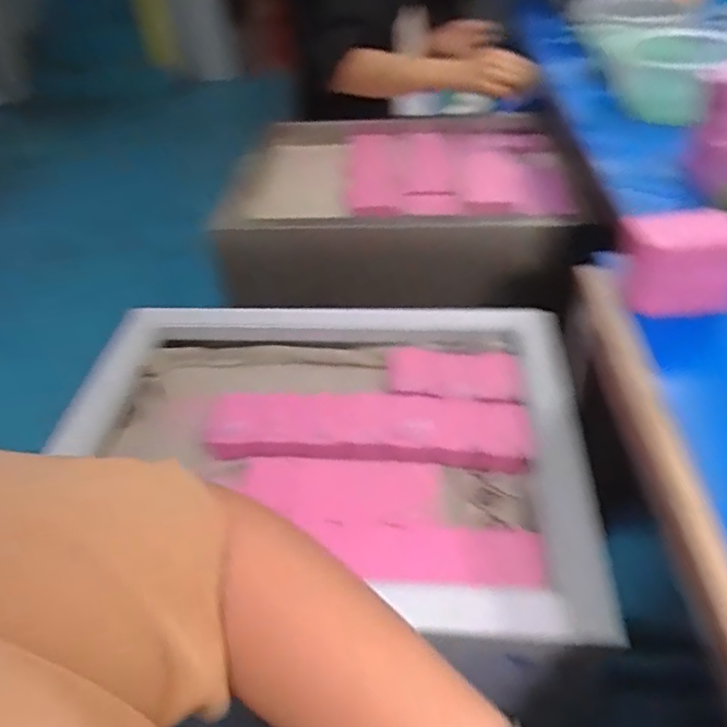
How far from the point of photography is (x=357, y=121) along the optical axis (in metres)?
1.10

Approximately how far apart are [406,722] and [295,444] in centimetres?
38.8

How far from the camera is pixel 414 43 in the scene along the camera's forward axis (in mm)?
1295

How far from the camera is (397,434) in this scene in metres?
0.64

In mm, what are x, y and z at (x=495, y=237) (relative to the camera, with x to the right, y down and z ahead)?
(170, -163, 831)

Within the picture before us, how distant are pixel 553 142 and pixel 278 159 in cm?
47.5

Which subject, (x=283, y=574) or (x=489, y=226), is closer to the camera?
(x=283, y=574)

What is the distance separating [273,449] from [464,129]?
720 mm

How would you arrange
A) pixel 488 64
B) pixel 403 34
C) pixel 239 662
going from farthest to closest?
pixel 403 34, pixel 488 64, pixel 239 662

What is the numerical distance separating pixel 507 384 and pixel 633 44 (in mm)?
509

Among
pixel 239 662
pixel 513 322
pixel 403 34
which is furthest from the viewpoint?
pixel 403 34

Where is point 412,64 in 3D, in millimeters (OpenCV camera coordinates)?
(79, -488, 1051)

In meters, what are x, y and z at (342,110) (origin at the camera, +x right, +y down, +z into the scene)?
(-0.037, -0.441, 1.123)

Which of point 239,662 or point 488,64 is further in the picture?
point 488,64

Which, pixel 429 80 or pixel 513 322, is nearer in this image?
pixel 513 322

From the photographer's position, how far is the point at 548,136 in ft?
3.36

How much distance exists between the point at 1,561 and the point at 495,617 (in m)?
0.34

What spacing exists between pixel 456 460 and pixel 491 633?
19.3 cm

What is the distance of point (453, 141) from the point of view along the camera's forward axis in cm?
109.6

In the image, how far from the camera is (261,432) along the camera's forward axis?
0.65 m

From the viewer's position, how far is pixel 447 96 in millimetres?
1101

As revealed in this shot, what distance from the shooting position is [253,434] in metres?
0.64

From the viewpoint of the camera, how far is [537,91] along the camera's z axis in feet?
3.42
